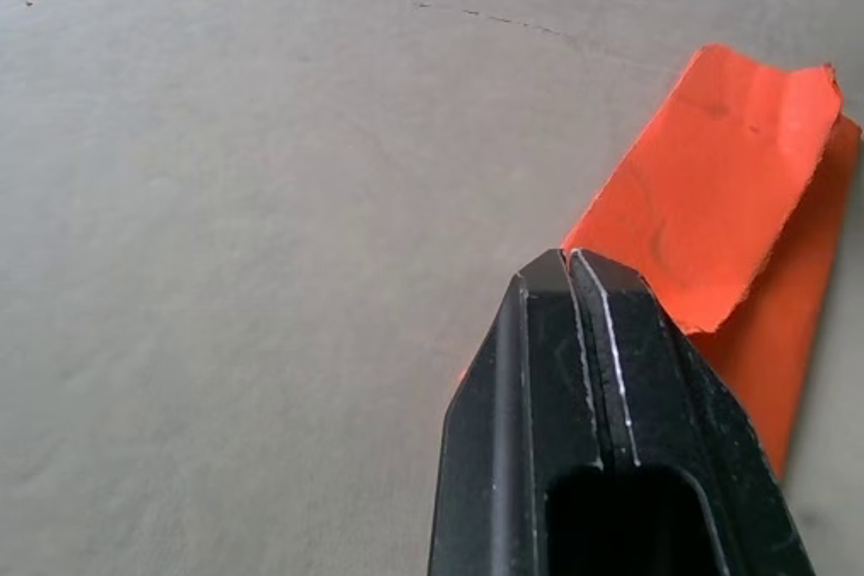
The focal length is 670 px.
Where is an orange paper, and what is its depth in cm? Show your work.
Position in the image: (723, 203)
Opposite edges: (583, 216), (828, 275)
Apparent size = sqrt((828 - 583)^2 + (275 - 216)^2) = 252 px
True size ≈ 4.6 cm
Distance = focal length * true size / apparent size = 670 * 4.6 / 252 = 12.2 cm
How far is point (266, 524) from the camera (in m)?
0.082
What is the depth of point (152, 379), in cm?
8.9
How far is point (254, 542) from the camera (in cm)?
8.1
